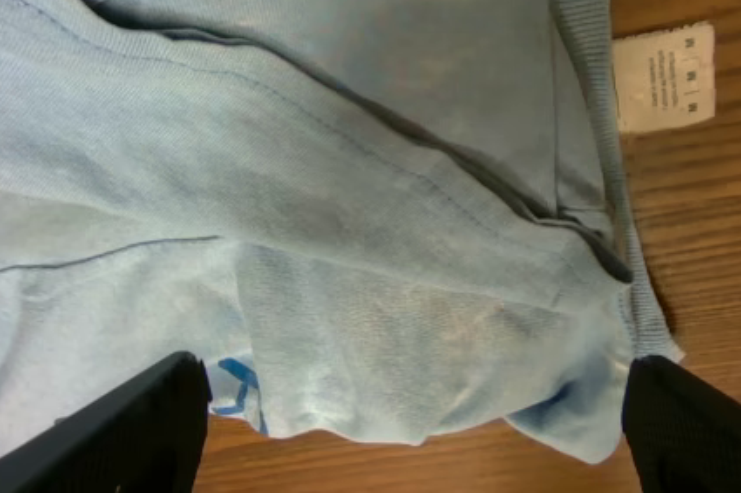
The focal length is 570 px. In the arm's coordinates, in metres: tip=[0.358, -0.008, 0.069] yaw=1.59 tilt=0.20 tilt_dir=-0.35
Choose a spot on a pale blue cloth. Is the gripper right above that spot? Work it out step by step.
Pale blue cloth: at (274, 187)
Where the gripper would land: (436, 151)
Offset right in the image ≈ -0.046 m
Offset up in the image ≈ -0.015 m
Image right, in the arm's axes = (cos(yaw), sin(yaw)) = (cos(1.59), sin(1.59)) = (-0.019, 1.000)
Image up, in the arm's axes = (-sin(yaw), cos(yaw)) = (-1.000, -0.019)
Move = offset right × image right + offset up × image up = -0.046 × (-0.019, 1.000) + (-0.015) × (-1.000, -0.019) = (0.016, -0.046) m
Target = tip + move = (0.358, -0.008) + (0.016, -0.046) = (0.374, -0.054) m
Length of the move = √(0.016² + (-0.046)²) = 0.049 m
Lined up (within 0.02 m)? 0.049 ≥ 0.02, so no
